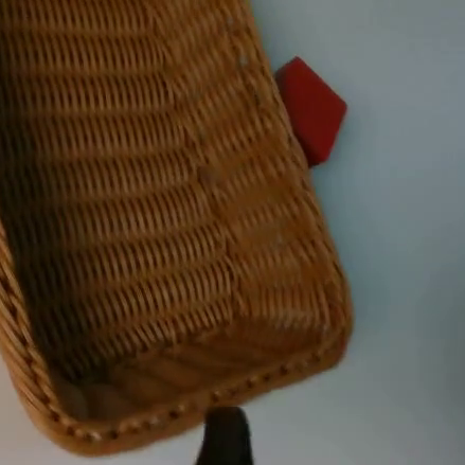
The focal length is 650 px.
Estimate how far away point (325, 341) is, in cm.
34.0
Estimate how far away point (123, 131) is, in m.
0.39
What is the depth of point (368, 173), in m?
0.50
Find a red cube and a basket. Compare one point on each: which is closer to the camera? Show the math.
Red cube: pixel (316, 110), depth ≈ 41.6 cm
Basket: pixel (163, 281), depth ≈ 37.6 cm
Comparison: 37.6 < 41.6
Closer to the camera: basket
